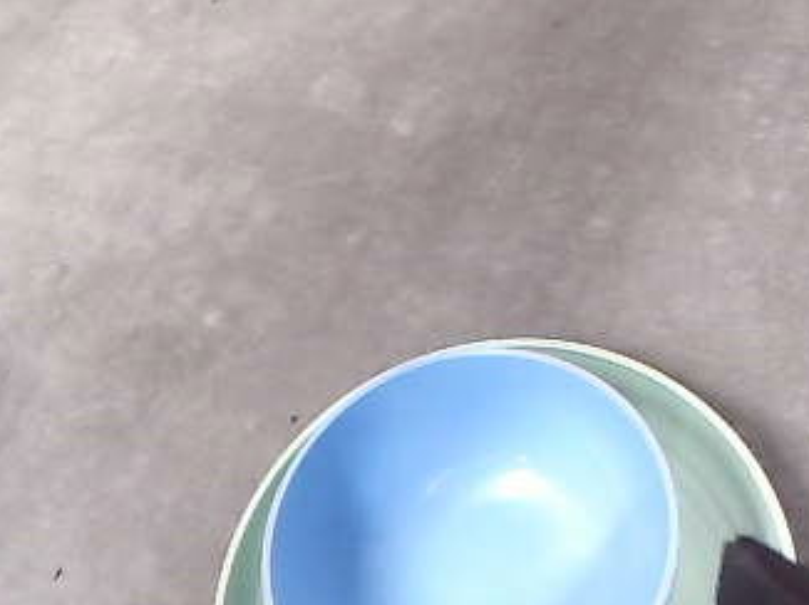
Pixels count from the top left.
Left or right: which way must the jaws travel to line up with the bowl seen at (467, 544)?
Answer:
Right, that's it.
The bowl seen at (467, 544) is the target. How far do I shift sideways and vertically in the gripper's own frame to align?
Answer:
The gripper should go 58 mm right and 156 mm down.
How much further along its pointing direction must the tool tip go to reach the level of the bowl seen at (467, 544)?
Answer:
Roughly 243 mm ahead of the tips.
